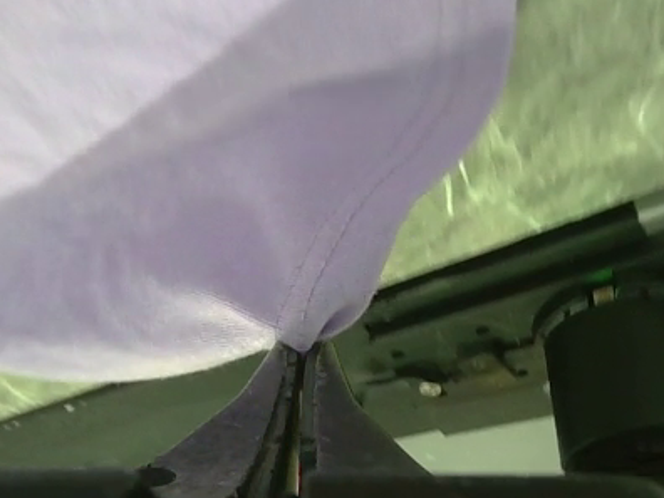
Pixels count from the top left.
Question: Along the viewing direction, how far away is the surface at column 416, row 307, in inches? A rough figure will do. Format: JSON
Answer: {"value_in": 11}

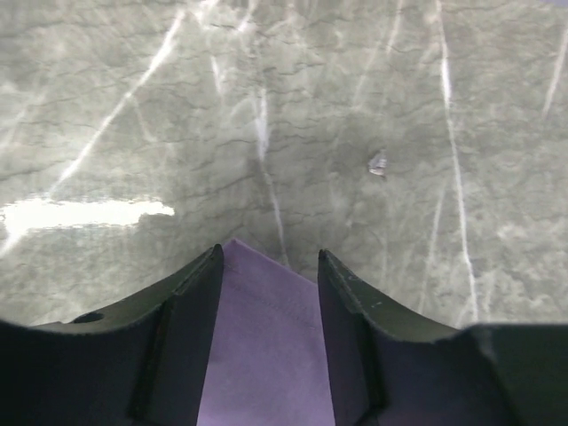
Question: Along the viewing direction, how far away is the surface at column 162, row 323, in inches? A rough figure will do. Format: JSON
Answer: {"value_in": 3}

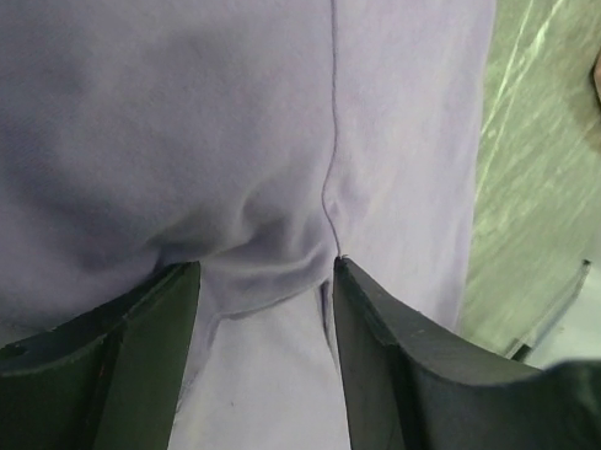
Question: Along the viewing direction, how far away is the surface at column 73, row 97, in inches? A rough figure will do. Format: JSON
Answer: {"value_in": 4}

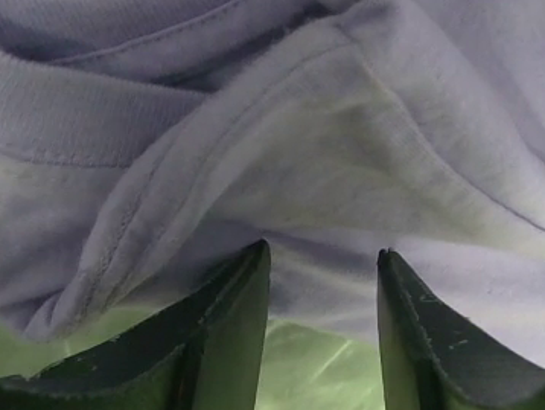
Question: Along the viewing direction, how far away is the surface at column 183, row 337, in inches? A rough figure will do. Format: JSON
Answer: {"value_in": 4}

